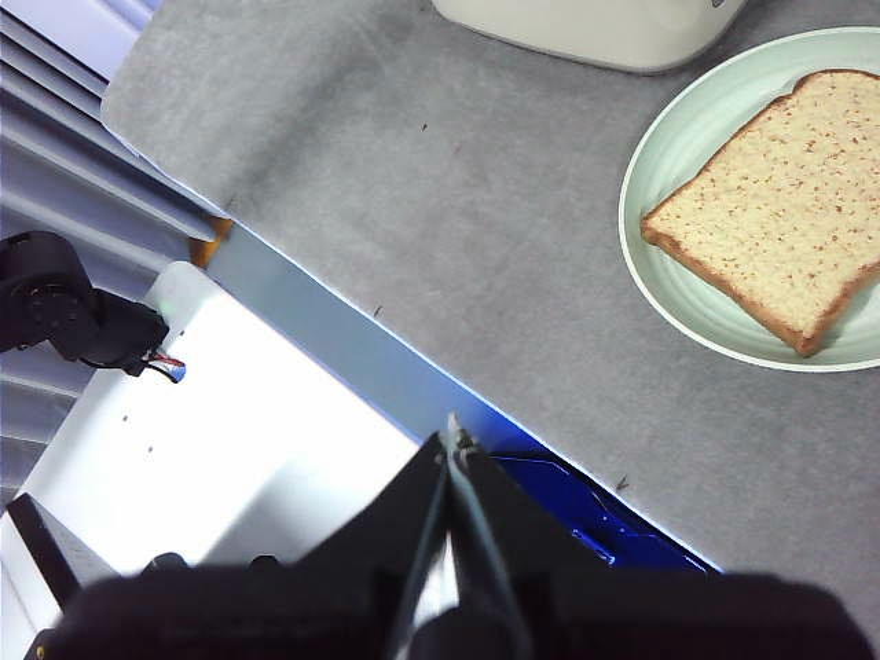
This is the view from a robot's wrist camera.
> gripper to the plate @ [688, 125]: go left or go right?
It's right for the plate @ [688, 125].
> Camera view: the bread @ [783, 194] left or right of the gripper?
Should be right.
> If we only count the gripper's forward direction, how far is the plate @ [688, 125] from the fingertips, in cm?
28.1 centimeters along the approach axis.
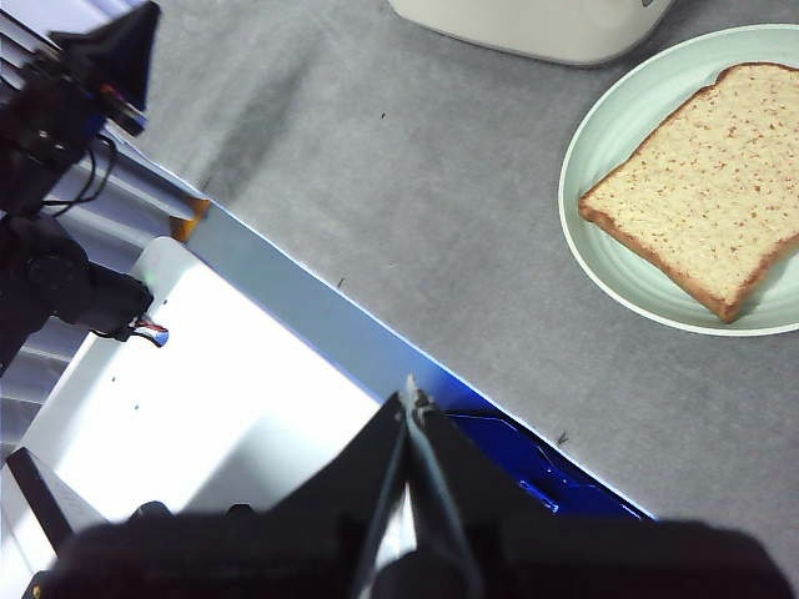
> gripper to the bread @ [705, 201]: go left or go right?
It's right for the bread @ [705, 201].
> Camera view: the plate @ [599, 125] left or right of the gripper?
Should be right.
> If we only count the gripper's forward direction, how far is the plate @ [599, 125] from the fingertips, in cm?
28.1 centimeters along the approach axis.
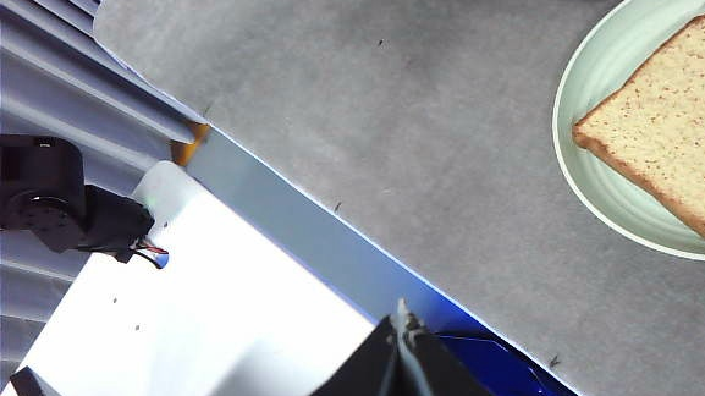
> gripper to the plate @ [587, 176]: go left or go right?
It's right for the plate @ [587, 176].
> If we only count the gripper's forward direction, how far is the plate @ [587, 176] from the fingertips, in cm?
23.3 centimeters along the approach axis.
